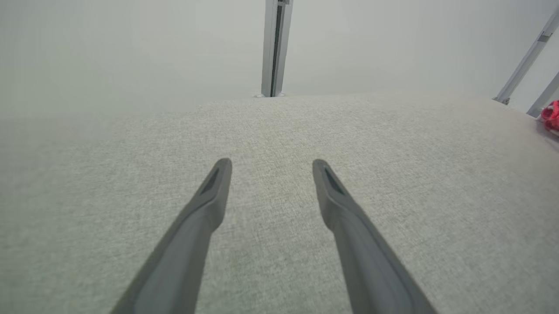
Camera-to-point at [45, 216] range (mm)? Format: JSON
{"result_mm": 131}

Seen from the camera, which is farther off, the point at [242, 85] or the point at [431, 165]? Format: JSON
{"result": "point at [242, 85]"}

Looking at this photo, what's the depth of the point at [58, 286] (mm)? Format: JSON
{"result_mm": 101}

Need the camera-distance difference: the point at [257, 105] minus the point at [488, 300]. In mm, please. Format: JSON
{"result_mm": 163}

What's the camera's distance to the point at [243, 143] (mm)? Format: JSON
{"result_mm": 205}

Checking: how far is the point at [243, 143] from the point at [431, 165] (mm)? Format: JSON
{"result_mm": 181}

